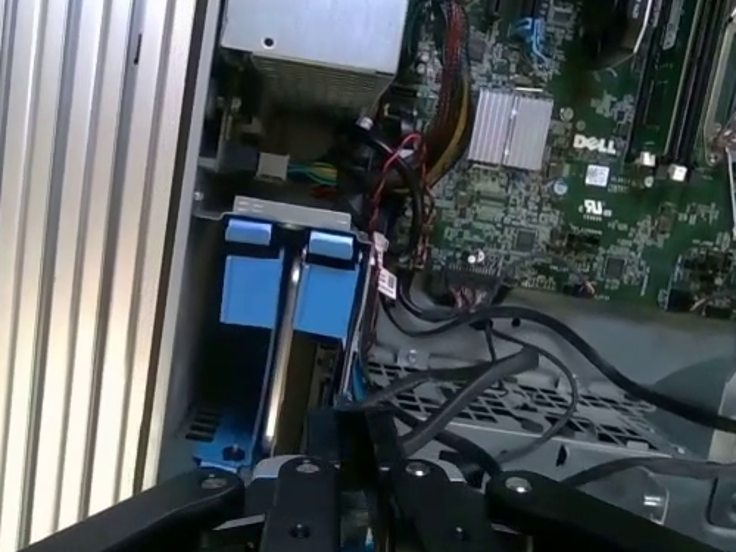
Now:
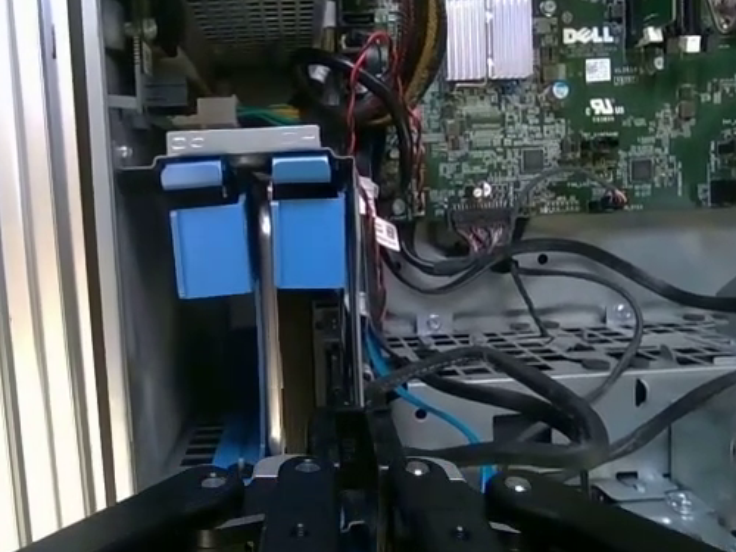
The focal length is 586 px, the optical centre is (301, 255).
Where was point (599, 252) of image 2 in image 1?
[564, 328]
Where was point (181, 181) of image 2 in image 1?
[240, 238]
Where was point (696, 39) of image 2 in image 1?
[683, 169]
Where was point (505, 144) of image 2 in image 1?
[504, 222]
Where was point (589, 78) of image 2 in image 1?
[588, 181]
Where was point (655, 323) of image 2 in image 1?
[598, 396]
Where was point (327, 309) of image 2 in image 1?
[328, 351]
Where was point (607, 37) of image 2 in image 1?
[610, 149]
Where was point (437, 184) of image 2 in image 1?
[440, 244]
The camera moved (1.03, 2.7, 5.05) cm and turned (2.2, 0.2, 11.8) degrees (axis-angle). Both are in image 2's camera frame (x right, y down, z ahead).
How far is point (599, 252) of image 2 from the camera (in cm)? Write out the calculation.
Match in image 1: (564, 328)
Lens distortion: small
With the camera's turn undone = (564, 328) rotated by (-2.2, -0.2, -11.8) degrees = (574, 295)
Disparity in y = 295 - 252 = 43 px
Pixels from centre = 295 - 255 = 40 px
Depth = (focal length × move down - pixels from centre × move ahead) / disparity = (586 × 2.7 - 40 × 5.05) / 43 = (1582.2 - 202) / 43 = 1380.2 / 43 = 32.1 cm
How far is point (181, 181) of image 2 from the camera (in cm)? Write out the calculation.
Match in image 1: (240, 238)
Lens distortion: small
With the camera's turn undone = (240, 238) rotated by (-2.2, -0.2, -11.8) degrees = (238, 273)
Disparity in y = 273 - 181 = 92 px
Pixels from centre = 273 - 255 = 18 px
Depth = (focal length × move down - pixels from centre × move ahead) / disparity = (586 × 2.7 - 18 × 5.05) / 92 = (1582.2 - 90.9) / 92 = 1491.3 / 92 = 16.2 cm
